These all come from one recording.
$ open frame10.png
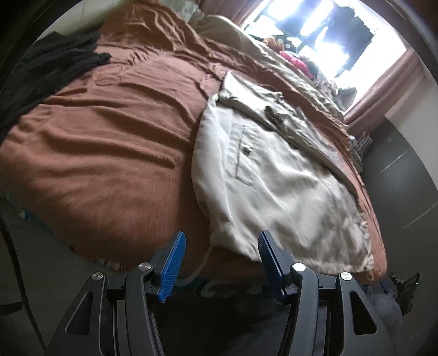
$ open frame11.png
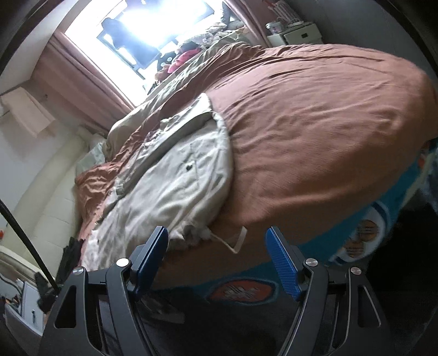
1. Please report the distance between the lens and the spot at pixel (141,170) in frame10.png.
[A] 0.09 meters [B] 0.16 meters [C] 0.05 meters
[B]
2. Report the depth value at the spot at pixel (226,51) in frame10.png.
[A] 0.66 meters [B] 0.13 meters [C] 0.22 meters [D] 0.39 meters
[A]
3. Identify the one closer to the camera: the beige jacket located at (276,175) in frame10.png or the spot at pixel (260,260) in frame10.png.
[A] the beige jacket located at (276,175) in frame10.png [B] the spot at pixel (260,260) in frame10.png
[B]
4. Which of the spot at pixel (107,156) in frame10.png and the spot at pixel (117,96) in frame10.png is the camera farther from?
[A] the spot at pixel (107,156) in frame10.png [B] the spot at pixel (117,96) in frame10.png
[B]
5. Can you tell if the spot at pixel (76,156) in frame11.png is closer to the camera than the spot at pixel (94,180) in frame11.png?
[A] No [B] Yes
[A]
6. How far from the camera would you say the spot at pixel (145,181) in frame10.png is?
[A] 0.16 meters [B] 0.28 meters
[A]
